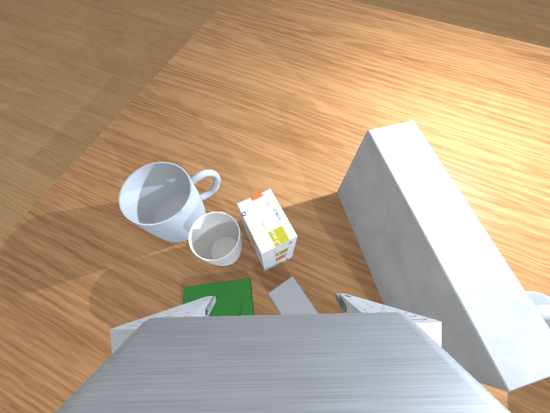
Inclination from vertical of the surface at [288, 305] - 90 deg
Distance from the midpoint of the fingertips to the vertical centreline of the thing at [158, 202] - 18.3 cm
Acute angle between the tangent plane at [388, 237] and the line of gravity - 0 deg
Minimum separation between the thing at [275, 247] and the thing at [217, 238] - 0.7 cm
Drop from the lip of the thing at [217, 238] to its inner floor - 6.8 cm
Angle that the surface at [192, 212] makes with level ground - 89 deg
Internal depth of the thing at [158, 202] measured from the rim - 7.7 cm
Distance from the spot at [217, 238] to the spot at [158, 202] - 10.4 cm
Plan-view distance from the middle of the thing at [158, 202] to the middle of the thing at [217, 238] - 8.6 cm
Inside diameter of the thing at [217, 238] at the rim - 5.4 cm
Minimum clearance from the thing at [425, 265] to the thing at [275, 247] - 9.5 cm
